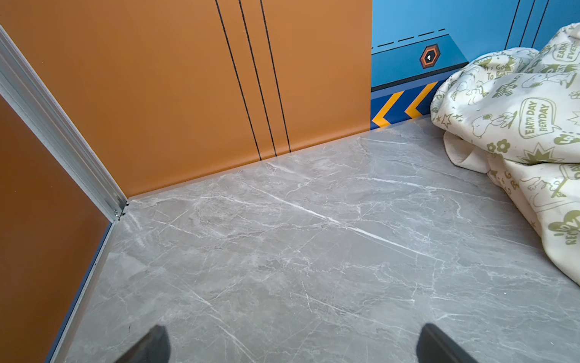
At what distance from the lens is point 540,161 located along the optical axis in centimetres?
30.9

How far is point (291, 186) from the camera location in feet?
1.61

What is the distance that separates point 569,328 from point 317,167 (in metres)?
0.39

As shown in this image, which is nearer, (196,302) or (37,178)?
(196,302)

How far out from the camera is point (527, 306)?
0.865 ft

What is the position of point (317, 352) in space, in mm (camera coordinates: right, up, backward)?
(30, -174, -272)

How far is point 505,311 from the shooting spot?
10.43 inches

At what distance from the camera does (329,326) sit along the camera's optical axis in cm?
28.9

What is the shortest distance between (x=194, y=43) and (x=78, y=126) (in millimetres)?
270

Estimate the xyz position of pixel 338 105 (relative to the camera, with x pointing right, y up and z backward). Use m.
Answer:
(0.108, 0.158, -0.581)

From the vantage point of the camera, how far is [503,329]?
253 mm

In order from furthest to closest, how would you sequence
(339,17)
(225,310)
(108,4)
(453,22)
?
(453,22)
(339,17)
(108,4)
(225,310)

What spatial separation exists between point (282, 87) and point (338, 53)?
0.13 meters

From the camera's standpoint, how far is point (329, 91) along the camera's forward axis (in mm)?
560

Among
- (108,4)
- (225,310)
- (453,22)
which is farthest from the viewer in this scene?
(453,22)

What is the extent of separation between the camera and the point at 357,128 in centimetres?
62.1

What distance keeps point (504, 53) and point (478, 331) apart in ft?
1.65

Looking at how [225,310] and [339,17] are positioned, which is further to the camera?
[339,17]

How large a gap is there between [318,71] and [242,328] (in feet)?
1.49

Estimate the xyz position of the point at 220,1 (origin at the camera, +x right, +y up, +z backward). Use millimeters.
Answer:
(-115, 278, -440)

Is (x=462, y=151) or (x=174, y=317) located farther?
(x=462, y=151)

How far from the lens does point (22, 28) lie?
1.353 feet

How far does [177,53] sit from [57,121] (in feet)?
0.81
